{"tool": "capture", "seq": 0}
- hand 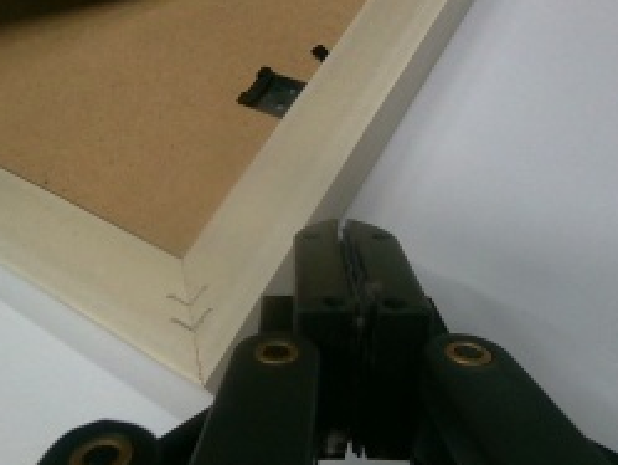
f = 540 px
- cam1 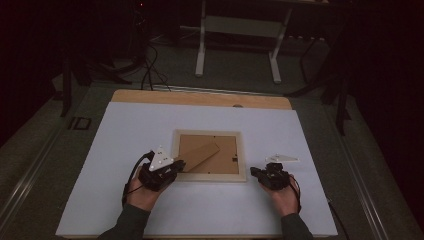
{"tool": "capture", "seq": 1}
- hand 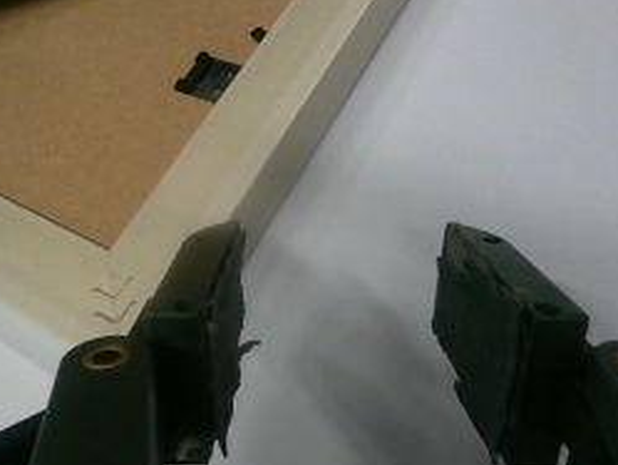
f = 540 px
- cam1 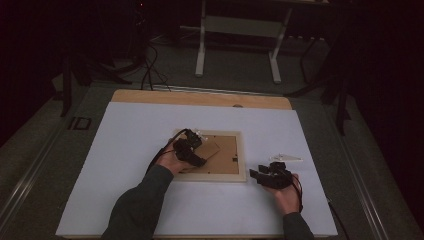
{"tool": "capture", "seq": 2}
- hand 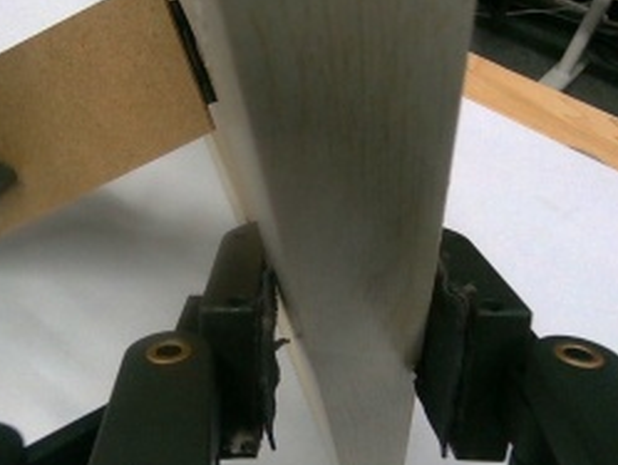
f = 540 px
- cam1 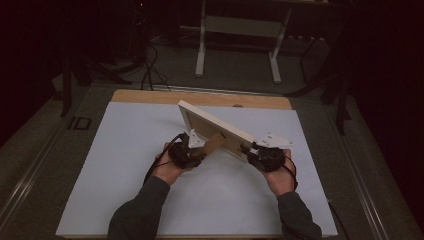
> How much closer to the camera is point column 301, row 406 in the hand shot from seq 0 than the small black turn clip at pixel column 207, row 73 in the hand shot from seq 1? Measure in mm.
98 mm
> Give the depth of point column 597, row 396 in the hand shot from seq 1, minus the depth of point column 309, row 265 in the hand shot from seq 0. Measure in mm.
-24 mm
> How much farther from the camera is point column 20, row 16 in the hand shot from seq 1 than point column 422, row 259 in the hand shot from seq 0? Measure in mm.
45 mm
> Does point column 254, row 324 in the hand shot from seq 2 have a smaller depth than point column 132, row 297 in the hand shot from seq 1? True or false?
True
